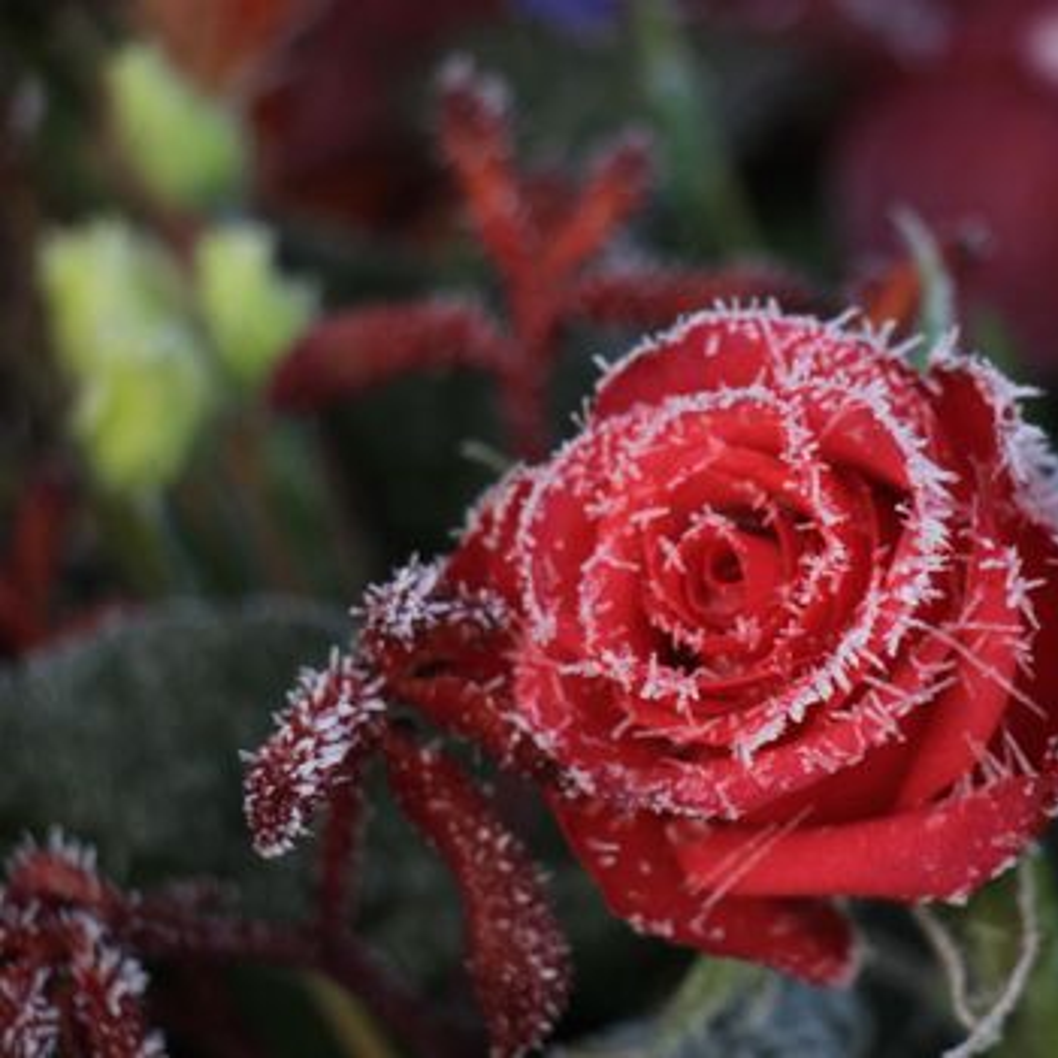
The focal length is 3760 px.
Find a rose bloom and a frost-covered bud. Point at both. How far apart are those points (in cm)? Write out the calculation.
Rose bloom: pixel (799, 630), depth ≈ 28.9 cm
Frost-covered bud: pixel (125, 352), depth ≈ 38.5 cm
Offset in the image plane ≈ 7.3 cm
Depth offset = 38.5 - 28.9 = 9.6 cm
Total distance = sqrt(offset in the image plane^2 + depth offset^2) = sqrt(7.3^2 + 9.6^2) = 12.1 cm
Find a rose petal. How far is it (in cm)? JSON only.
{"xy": [878, 847], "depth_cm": 28.9}
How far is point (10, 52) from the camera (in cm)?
45.5
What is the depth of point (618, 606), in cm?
29.3
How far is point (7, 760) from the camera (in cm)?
36.7
